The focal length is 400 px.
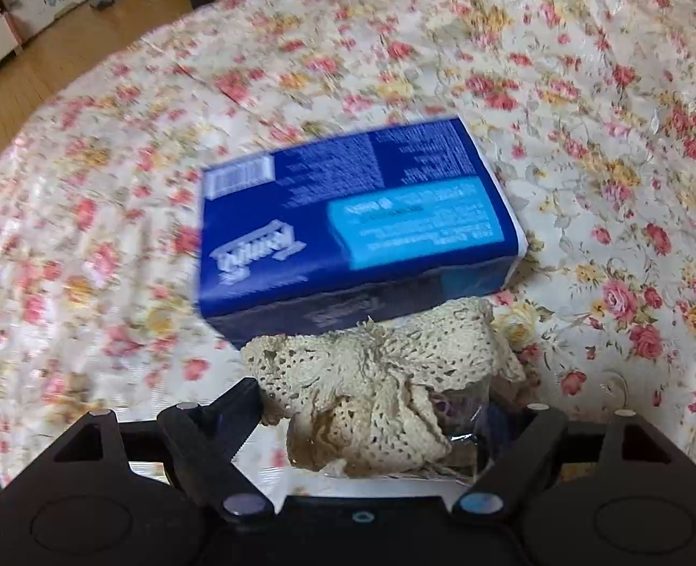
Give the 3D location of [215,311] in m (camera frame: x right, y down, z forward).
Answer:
(-0.060, 0.012, 0.175)

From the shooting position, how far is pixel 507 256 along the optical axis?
17.3 centimetres

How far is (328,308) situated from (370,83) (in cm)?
21.2

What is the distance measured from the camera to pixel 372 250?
0.173 meters

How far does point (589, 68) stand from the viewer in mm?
284

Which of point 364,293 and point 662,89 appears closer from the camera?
point 364,293

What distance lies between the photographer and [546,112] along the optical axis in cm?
27.9

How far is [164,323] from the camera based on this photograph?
231 mm

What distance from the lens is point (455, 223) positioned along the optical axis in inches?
6.85

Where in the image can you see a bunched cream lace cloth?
(382, 372)

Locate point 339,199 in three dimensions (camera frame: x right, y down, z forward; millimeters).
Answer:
(-4, -39, 185)

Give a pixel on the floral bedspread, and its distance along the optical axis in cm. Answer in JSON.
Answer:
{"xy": [631, 167], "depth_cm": 24.9}

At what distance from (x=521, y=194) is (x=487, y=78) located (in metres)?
0.135

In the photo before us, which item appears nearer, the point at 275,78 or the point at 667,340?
the point at 667,340

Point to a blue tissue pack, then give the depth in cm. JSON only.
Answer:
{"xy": [355, 219], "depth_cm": 17.9}

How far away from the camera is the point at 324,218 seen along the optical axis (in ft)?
0.595

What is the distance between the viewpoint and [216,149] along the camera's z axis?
281 mm

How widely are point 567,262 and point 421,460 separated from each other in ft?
0.554

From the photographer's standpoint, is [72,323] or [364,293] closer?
[364,293]

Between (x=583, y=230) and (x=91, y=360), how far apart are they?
32.5 cm
